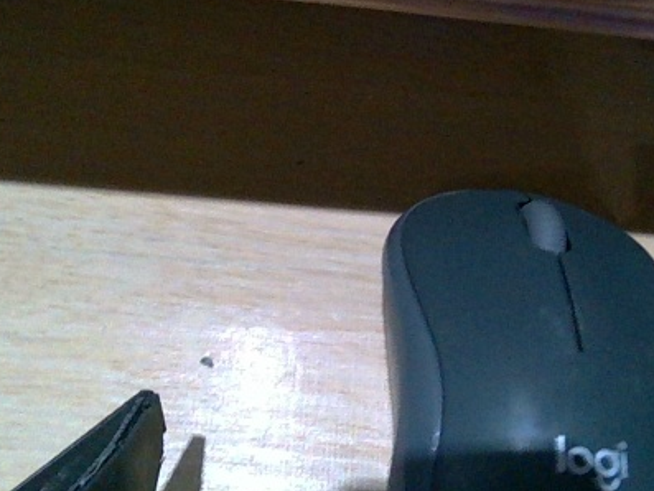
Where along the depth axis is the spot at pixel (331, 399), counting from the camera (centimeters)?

13.1 cm

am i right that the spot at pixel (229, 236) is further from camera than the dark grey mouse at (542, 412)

Yes

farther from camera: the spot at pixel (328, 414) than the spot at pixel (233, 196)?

No

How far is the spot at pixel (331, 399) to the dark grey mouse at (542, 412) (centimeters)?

4.6 cm

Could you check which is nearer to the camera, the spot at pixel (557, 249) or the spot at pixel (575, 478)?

The spot at pixel (575, 478)

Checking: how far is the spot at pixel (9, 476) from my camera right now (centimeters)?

12.2 cm

